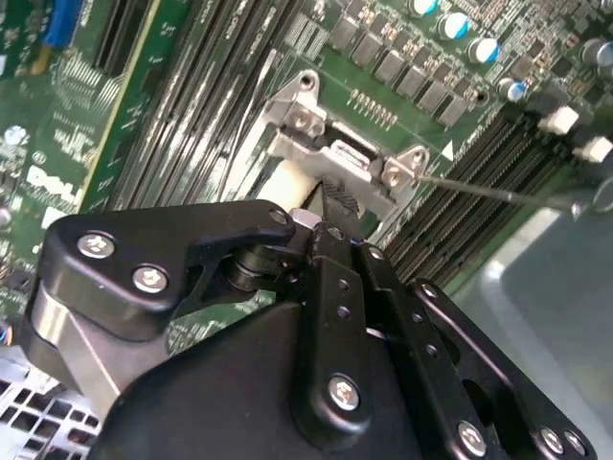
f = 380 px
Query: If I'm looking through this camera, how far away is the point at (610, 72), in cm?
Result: Around 14.2 centimeters.
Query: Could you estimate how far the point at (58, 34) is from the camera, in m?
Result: The depth is 0.135 meters.
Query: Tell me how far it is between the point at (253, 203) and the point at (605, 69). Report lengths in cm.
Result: They're about 14.3 centimeters apart.
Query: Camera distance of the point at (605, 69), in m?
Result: It's roughly 0.143 meters from the lens.
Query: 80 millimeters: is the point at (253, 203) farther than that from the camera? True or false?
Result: true
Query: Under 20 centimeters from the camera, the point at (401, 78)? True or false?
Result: true
